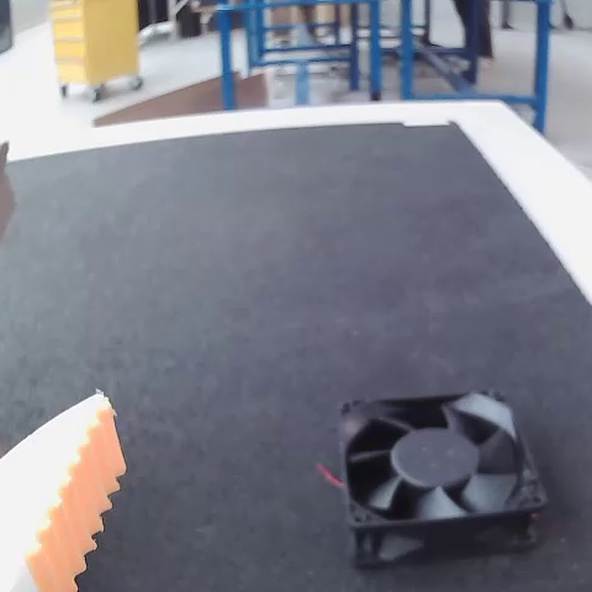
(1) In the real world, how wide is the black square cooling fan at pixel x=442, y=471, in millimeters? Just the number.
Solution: 92
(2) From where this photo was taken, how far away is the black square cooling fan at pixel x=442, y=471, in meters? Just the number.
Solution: 0.319
